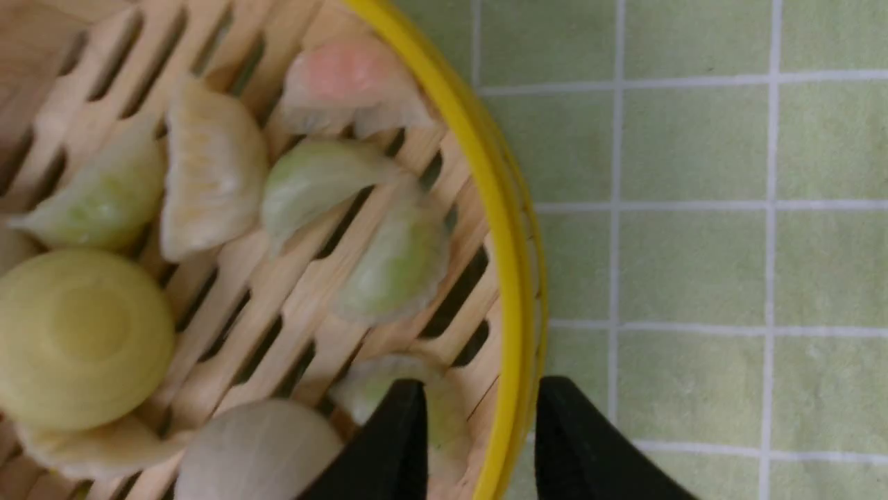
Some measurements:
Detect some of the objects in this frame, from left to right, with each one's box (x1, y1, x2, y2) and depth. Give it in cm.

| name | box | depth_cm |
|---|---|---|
| yellow bamboo steamer basket | [0, 0, 547, 500] | 20.0 |
| round yellow bun | [0, 249, 174, 430] | 17.6 |
| white dumpling | [16, 415, 191, 480] | 19.3 |
| white dumpling | [161, 76, 268, 262] | 18.1 |
| pink dumpling | [291, 35, 412, 107] | 17.4 |

